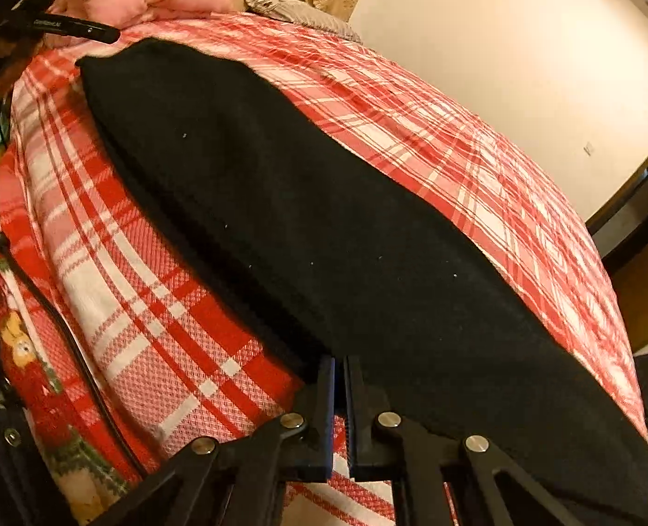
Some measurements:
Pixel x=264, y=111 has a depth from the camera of 20.9cm.
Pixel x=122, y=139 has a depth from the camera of 15.9cm.
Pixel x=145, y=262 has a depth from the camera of 13.0cm.
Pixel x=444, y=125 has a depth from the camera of 53.5cm.
